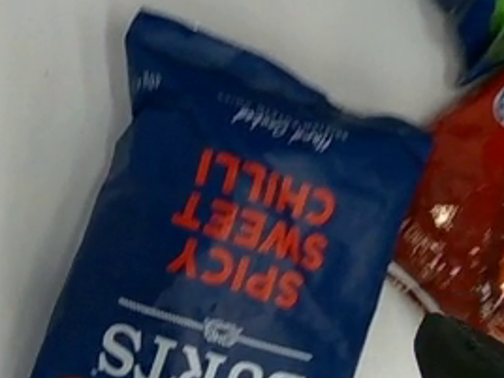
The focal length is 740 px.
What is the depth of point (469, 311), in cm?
30.6
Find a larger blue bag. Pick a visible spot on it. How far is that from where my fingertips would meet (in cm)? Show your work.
Where the fingertips would meet: pixel (209, 337), depth ≈ 14.9 cm
Larger blue bag: pixel (198, 362), depth ≈ 26.7 cm
Ahead = object depth - fingertip depth = 26.7 - 14.9 = 11.8 cm
Right of the fingertips ≈ -0.6 cm
Down from the fingertips ≈ 2.4 cm
Distance = √(ahead² + right² + down²) = √(11.8² + (-0.6)² + 2.4²) = 12.1 cm
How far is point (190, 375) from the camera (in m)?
0.267
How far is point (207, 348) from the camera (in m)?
0.267
